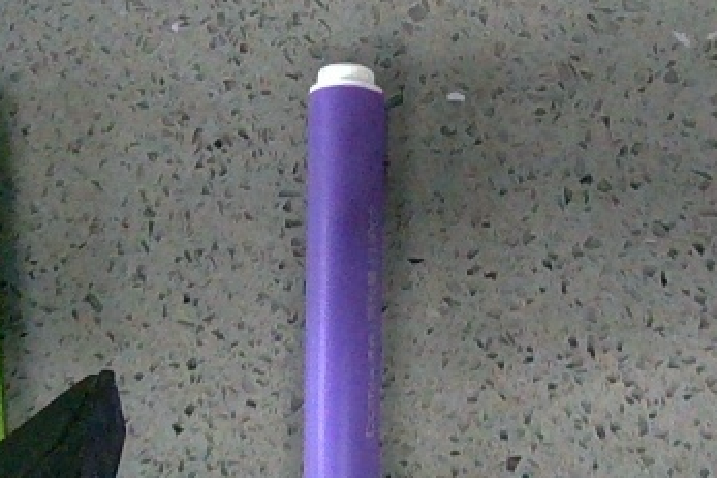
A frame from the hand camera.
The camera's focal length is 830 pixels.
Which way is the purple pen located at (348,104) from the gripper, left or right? Left
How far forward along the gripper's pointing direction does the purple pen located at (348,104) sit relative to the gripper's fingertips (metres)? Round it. Approx. 0.08 meters
